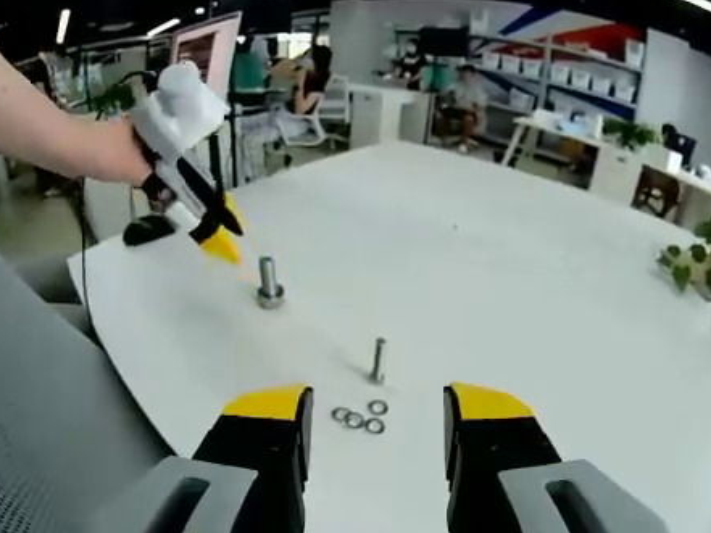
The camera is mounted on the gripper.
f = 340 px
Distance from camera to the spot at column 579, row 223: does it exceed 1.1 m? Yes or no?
No.
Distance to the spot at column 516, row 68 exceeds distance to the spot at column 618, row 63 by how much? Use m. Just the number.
1.07
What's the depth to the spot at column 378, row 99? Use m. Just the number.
3.24
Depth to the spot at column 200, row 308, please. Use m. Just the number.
0.40
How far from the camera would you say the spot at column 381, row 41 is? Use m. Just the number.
5.08
